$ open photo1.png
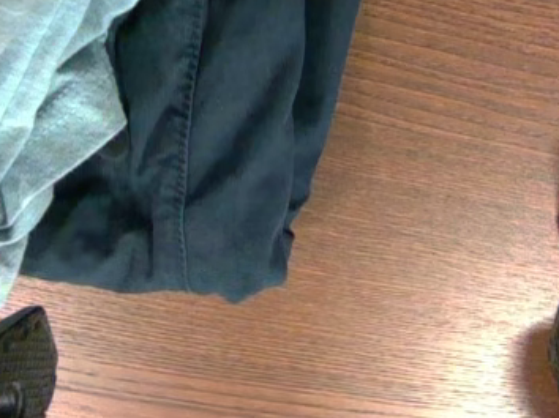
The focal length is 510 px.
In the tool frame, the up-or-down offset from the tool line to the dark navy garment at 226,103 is 0.009 m up.
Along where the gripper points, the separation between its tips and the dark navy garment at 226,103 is 0.094 m.
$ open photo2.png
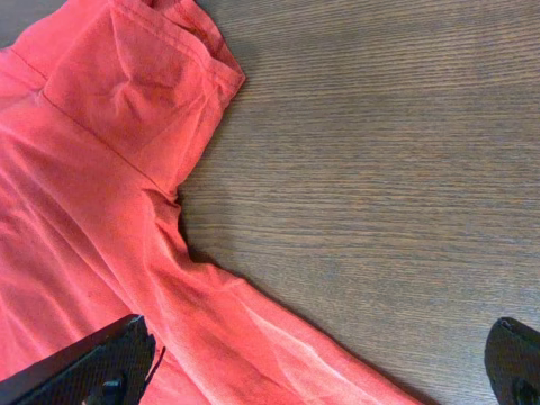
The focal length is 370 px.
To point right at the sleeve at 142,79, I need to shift 0.131 m left and 0.042 m up.
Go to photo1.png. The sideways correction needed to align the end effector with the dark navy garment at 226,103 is 0.027 m left.
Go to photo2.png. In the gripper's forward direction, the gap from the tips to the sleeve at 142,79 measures 0.207 m.
